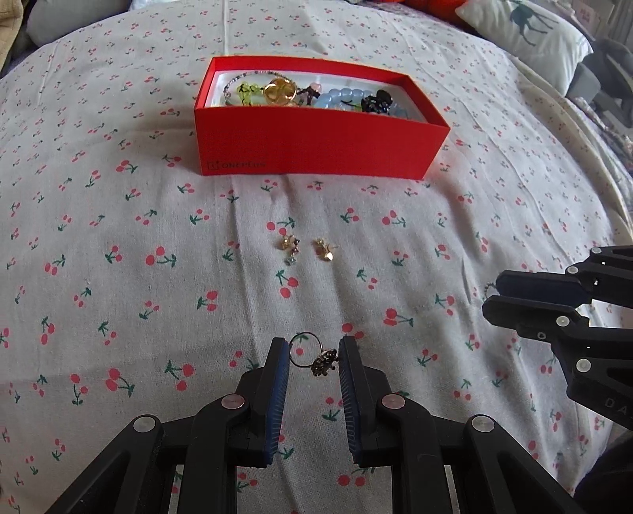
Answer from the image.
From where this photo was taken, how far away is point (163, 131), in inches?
around 8.0 inches
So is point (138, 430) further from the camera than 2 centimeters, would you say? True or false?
true
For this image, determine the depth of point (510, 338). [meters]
around 0.158 meters
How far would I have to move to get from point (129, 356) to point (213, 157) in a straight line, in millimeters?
around 137 millimeters
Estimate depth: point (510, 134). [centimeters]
around 30.9 centimeters
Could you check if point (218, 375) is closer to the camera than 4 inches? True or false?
false
